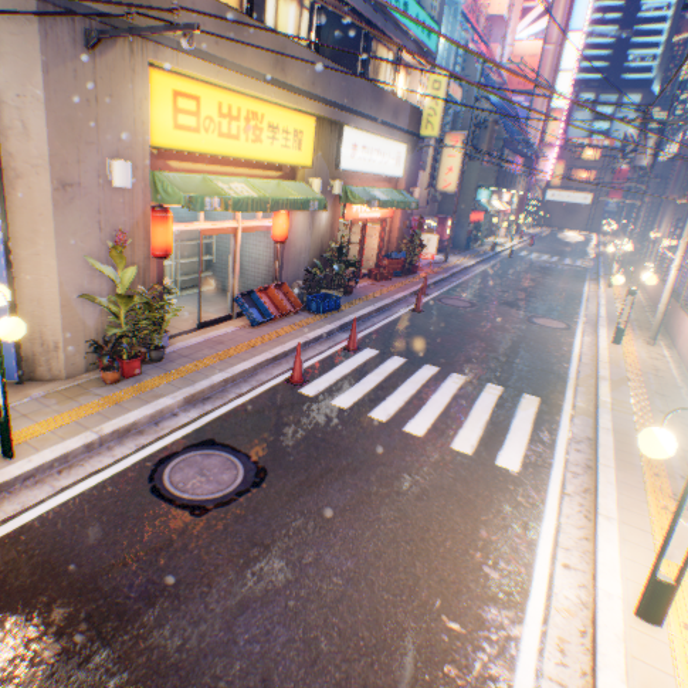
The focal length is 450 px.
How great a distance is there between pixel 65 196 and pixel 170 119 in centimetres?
261

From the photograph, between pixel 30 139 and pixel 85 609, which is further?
pixel 30 139

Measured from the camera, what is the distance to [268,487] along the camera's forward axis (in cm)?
614

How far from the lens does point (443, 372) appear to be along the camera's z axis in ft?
34.7

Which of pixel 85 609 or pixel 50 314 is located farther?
pixel 50 314

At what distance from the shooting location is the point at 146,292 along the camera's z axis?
8216mm

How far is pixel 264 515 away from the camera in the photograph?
5645 mm

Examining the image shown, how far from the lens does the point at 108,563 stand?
4.73 meters

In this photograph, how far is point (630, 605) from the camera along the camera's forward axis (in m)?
4.85

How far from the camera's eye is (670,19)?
7735 cm

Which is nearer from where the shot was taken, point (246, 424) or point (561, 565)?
point (561, 565)

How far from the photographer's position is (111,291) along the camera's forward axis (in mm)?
7994

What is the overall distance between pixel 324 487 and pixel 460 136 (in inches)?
970

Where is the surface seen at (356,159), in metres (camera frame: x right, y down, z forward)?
(0.42, -6.18, 14.84)

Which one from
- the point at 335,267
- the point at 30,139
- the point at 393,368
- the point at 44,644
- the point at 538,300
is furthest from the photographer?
the point at 538,300

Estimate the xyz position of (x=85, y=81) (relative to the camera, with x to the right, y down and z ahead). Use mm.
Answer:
(-3941, -4012, 6584)

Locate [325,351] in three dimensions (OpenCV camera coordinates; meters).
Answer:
(-0.45, 0.15, 10.98)

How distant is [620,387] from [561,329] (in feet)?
16.8

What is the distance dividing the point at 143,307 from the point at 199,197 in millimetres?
2360

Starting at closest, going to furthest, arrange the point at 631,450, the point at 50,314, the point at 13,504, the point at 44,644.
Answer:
the point at 44,644 < the point at 13,504 < the point at 50,314 < the point at 631,450

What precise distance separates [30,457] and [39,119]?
4.73m

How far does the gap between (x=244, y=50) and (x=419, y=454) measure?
877cm

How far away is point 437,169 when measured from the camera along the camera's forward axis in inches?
1046
